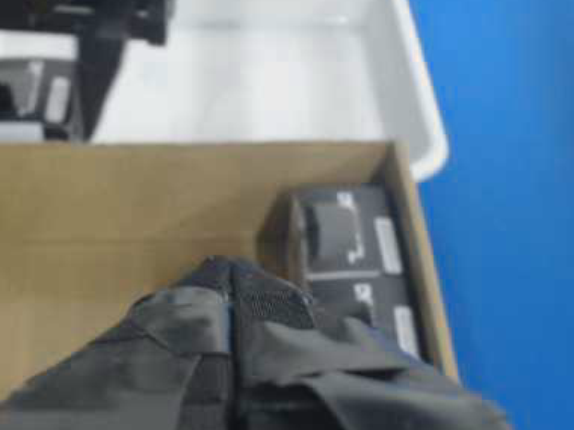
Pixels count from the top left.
Determine whether the surface at [112, 119] is positioned farther from the camera than the surface at [120, 291]. (yes/no)
=> Yes
Camera distance of the surface at [17, 328], in centimeters? Answer in a sentence.
=> From where the picture was taken, the surface at [17, 328] is about 47.7 cm away.
Check: the carton near [83, 240] nearer than 100 cm to camera? (yes/no)
=> Yes
Tell me how far into the scene the surface at [464, 365] sits, measured from the camera. [centimeters] Answer in a sentence.
=> The z-distance from the camera to the surface at [464, 365] is 48.4 cm.
What is the distance between the camera and the surface at [348, 127], in centimeters? Answer in a sentence.
=> The range from the camera to the surface at [348, 127] is 60.8 cm.
Figure out whether the surface at [27, 26] or the surface at [552, 261] is nearer the camera. Answer in a sentence.
=> In the depth comparison of the surface at [552, 261] and the surface at [27, 26], the closer one is the surface at [27, 26].
Roughly how far is the carton near [83, 240] from the surface at [120, 291] in the actual scene, in centimeters? Answer in a sentence.
=> A straight line from the carton near [83, 240] to the surface at [120, 291] would be 4.2 cm long.
